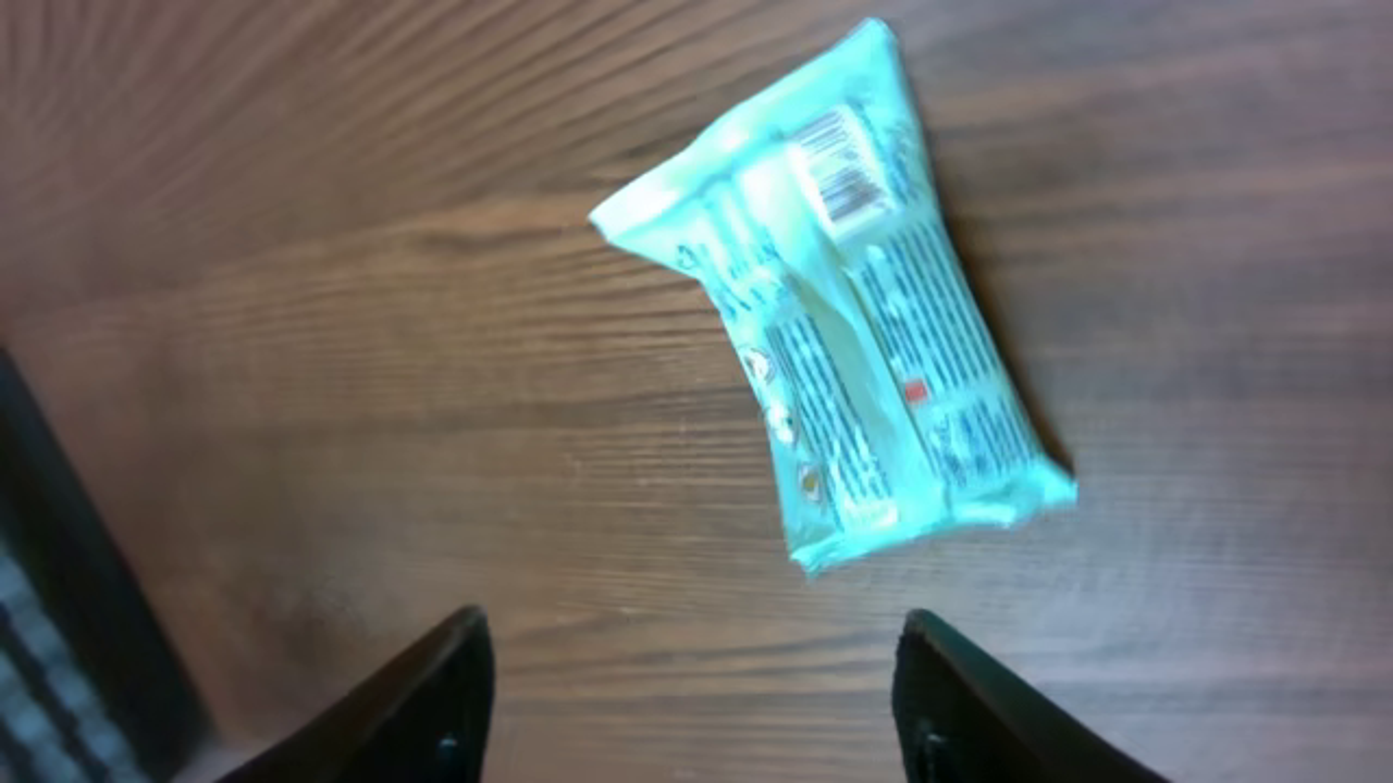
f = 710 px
Compute the depth of the teal wipes packet at (786,209) in camera coordinates. Roughly is fine.
Answer:
0.18 meters.
Compute the depth of the barcode at (839,172) in camera coordinates. Roughly is fine.
Answer:
0.17 meters.
Give the true size of the barcode at (839,172) along its longest axis. Roughly is fine.
Answer:
0.03 meters.
For a 0.03 meters opening, is the barcode at (839,172) narrow enough?
Answer:
Yes.
